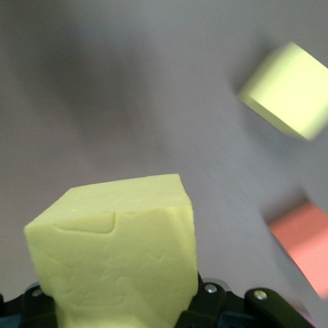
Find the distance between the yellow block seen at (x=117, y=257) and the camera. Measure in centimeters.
10 centimeters.
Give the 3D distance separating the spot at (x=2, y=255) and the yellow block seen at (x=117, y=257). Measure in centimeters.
36 centimeters.
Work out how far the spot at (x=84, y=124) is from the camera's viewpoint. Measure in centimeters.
32 centimeters.
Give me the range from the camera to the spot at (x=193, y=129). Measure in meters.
0.32 meters.
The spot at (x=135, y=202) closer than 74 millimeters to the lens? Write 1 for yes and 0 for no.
0
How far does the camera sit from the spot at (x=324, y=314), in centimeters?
36 centimeters.
